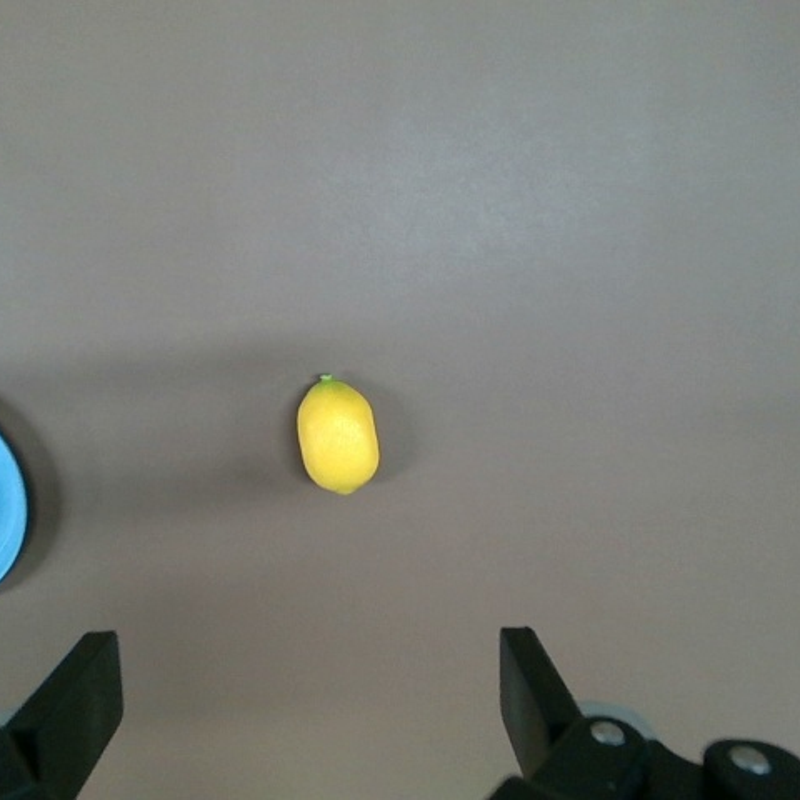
Input: How far does the hand need to go straight ahead to be even with the lemon?
Output: The forward distance from the fingertips along the approach axis to the lemon is 30.8 cm.
Input: Relative to my fingertips, how far to the side is the lemon?
Output: To be in line with the lemon, the fingertips should slide 0.3 cm to the right.
